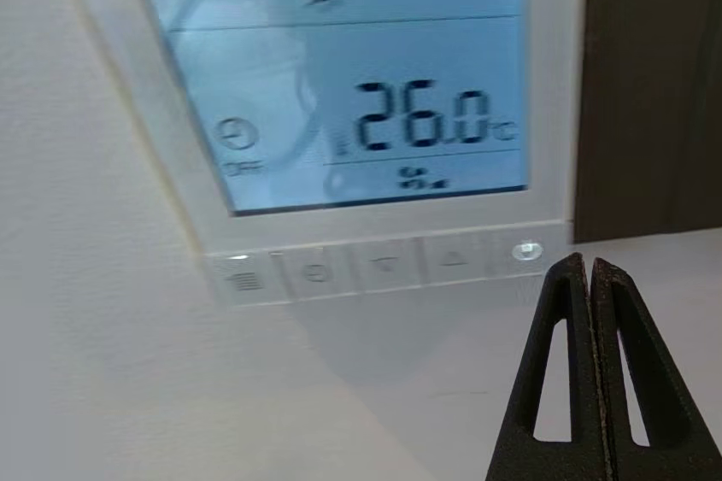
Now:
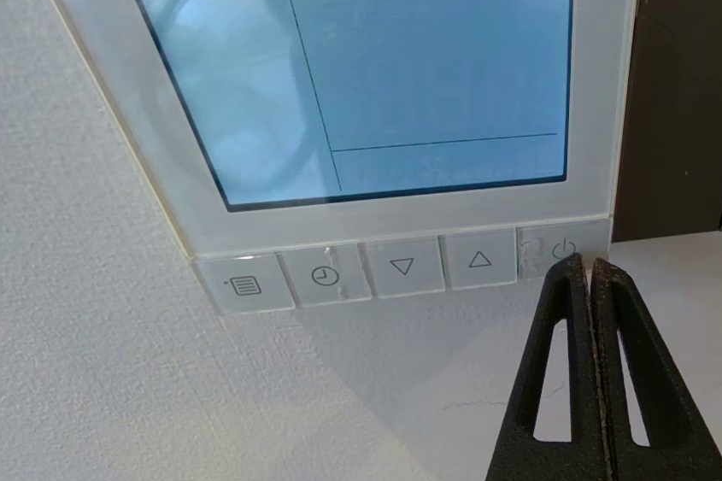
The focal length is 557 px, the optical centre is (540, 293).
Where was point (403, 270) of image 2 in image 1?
[387, 268]
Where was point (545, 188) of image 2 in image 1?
[509, 196]
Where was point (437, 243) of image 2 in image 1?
[416, 244]
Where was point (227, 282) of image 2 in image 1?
[231, 278]
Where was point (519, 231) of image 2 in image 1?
[488, 233]
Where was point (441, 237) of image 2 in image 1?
[419, 239]
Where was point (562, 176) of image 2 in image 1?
[524, 186]
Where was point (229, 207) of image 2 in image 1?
[235, 212]
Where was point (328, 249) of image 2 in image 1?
[321, 250]
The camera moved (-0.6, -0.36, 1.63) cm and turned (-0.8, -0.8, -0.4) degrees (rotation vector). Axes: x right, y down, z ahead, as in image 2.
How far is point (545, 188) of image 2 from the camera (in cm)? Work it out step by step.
Match in image 1: (509, 196)
Lens distortion: small
Corrected for the turn = (509, 196) rotated by (0.8, 0.8, 0.4) degrees = (517, 188)
Disparity in x = 517 - 545 = -28 px
Pixels from centre = 517 - 540 = -23 px
Depth = (focal length · move right - pixels from centre · move ahead) / disparity = (557 · (-0.6) - (-23) · 1.63) / (-28) = (-334.2 - (-37.49)) / (-28) = -296.71 / (-28) = 10.6 cm
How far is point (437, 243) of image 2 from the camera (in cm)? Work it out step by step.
Match in image 1: (416, 244)
Lens distortion: small
Corrected for the turn = (416, 244) rotated by (0.8, 0.8, 0.4) degrees = (424, 235)
Disparity in x = 424 - 437 = -13 px
Pixels from centre = 424 - 540 = -116 px
Depth = (focal length · move right - pixels from centre · move ahead) / disparity = (557 · (-0.6) - (-116) · 1.63) / (-13) = (-334.2 - (-189.08)) / (-13) = -145.12 / (-13) = 11.2 cm
